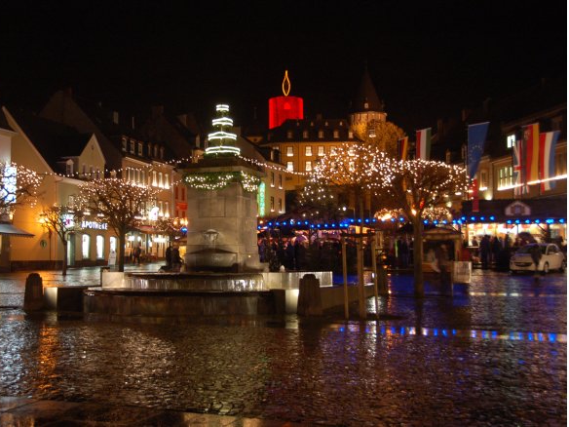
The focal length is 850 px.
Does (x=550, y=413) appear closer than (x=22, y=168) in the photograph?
Yes

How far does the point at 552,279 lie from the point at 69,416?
103 feet

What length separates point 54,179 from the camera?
205ft

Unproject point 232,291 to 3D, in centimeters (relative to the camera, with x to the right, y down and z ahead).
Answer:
(-122, 181, 1987)

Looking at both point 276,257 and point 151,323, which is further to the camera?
point 276,257

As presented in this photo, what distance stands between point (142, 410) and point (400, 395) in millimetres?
2727

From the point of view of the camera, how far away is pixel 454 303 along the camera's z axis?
2253 centimetres

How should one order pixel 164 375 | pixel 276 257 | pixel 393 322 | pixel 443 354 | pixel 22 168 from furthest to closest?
pixel 22 168
pixel 276 257
pixel 393 322
pixel 443 354
pixel 164 375

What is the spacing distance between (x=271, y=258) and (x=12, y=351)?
2497 cm

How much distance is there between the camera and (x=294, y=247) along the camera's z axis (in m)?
41.1

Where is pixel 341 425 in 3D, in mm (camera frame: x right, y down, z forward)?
(498, 1855, 7491)

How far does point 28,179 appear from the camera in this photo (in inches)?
1832

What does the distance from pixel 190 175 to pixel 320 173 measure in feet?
115

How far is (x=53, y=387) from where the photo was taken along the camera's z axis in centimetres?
941

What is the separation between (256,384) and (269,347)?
3463mm

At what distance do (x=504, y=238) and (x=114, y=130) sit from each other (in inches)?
1483

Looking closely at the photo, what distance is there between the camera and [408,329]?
15.9 m

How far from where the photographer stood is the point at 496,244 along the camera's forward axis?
48.2 m

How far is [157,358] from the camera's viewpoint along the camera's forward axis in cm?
1177

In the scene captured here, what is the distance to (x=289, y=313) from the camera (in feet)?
62.5

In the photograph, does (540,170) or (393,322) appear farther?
(540,170)

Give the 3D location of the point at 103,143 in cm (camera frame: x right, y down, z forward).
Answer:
(-1585, -612, 7418)

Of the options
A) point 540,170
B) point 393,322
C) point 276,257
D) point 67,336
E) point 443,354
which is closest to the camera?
point 443,354
